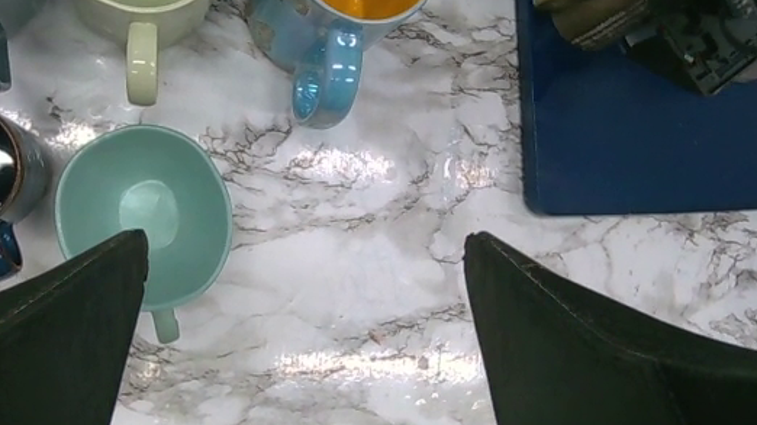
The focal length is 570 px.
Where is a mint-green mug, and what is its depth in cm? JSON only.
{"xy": [142, 177], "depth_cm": 34.1}
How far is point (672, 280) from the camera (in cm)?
46.2
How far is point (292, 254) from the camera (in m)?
0.372
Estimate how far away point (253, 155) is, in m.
0.368
